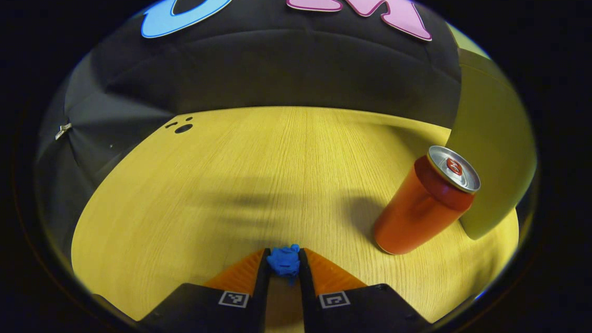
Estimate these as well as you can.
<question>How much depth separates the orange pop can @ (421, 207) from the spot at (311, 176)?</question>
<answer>14.0 centimetres</answer>
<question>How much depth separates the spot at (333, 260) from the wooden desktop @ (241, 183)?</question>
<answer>8.2 centimetres</answer>
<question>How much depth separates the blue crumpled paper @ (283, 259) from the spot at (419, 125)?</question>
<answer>31.4 centimetres</answer>
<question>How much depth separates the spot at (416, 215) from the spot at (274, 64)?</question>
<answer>22.7 centimetres</answer>
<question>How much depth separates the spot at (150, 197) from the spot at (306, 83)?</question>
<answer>18.5 centimetres</answer>
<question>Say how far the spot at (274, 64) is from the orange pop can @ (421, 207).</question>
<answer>41.0 centimetres</answer>
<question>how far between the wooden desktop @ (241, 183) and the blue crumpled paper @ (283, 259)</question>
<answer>14.1 centimetres</answer>
